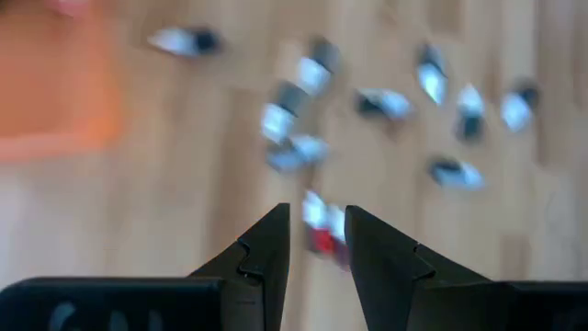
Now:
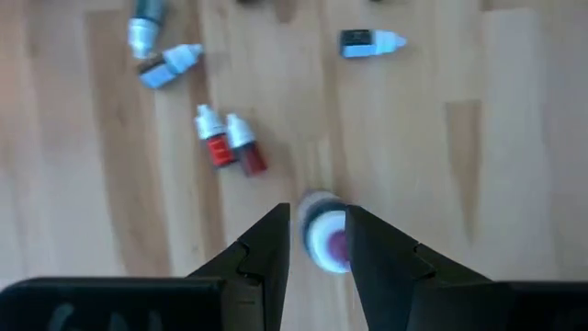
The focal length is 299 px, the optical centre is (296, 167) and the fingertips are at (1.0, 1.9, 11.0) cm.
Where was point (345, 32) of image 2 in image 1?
[438, 159]
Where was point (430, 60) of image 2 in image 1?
[498, 198]
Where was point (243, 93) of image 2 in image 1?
[348, 188]
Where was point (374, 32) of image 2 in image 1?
[461, 165]
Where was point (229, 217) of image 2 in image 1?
[314, 311]
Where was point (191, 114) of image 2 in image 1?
[300, 197]
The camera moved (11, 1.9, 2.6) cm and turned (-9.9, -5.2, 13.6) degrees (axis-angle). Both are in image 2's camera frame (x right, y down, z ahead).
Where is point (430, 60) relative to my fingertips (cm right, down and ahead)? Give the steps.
Same point in image 1: (498, 198)
Lens distortion: small
Without the rotation = (498, 198) rotated by (9.9, 5.2, -13.6) degrees = (538, 91)
Disparity in x = 538 - 430 = 108 px
Pixels from centre = 538 - 296 = 242 px
Depth = (focal length * move right - pixels from centre * move ahead) / disparity = (299 * 11 - 242 * 2.6) / 108 = (3289 - 629.2) / 108 = 2659.8 / 108 = 24.6 cm
Right of the camera ≈ 11.2 cm
Down from the camera ≈ -8.9 cm
From the fingertips = (right, down, depth) - fingertips = (11.2, -8.9, 24.6) - (1.0, 1.9, 11.0) = (10.2, -10.8, 13.6) cm
Would closing now pinch that exact spot? no
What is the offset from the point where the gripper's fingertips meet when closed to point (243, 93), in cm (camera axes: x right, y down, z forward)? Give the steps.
Same point in image 1: (348, 188)
Lens distortion: small
Without the rotation = (348, 188) rotated by (9.9, 5.2, -13.6) degrees = (374, 120)
Disparity in x = 374 - 243 = 131 px
Pixels from centre = 374 - 296 = 78 px
Depth = (focal length * move right - pixels from centre * move ahead) / disparity = (299 * 11 - 78 * 2.6) / 131 = (3289 - 202.8) / 131 = 3086.2 / 131 = 23.6 cm
Right of the camera = (x - centre x) * depth / focal length = (243 - 296) * 23.6 / 299 = -4.2 cm
Down from the camera = (y - centre y) * depth / focal length = (93 - 167) * 23.6 / 299 = -5.8 cm
From the fingertips = (right, down, depth) - fingertips = (-4.2, -5.8, 23.6) - (1.0, 1.9, 11.0) = (-5.2, -7.7, 12.6) cm
Would closing now pinch that exact spot? no
